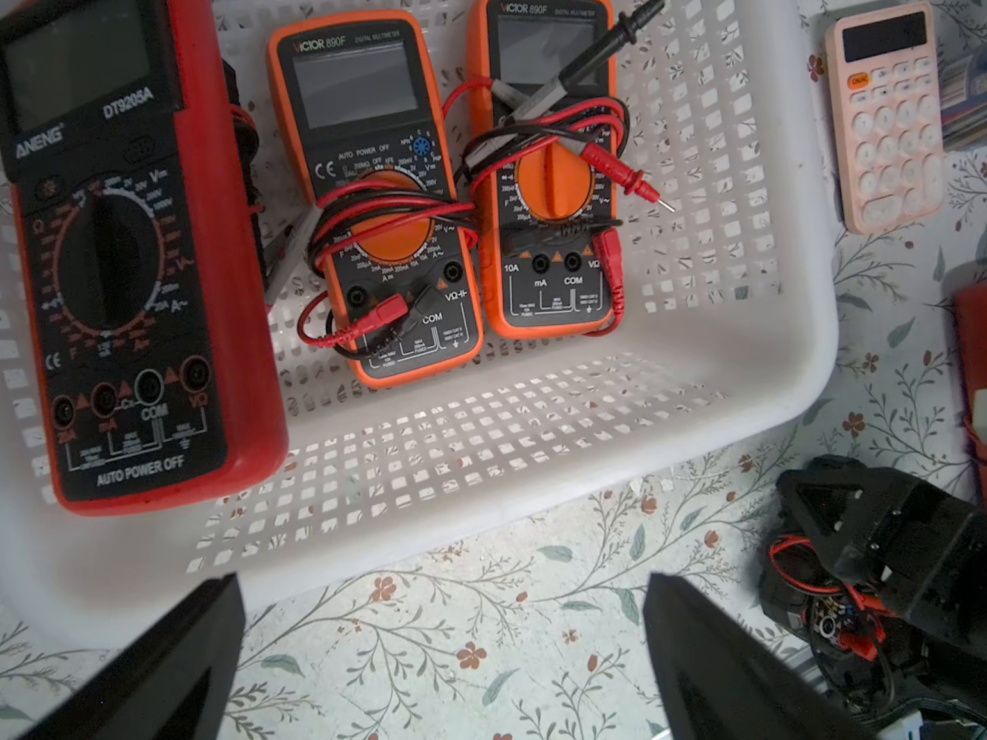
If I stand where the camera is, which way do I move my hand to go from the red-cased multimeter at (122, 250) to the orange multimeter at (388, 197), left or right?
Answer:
right
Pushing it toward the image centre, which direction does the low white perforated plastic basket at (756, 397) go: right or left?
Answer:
left
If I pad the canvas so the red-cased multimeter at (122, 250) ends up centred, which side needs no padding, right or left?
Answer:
right
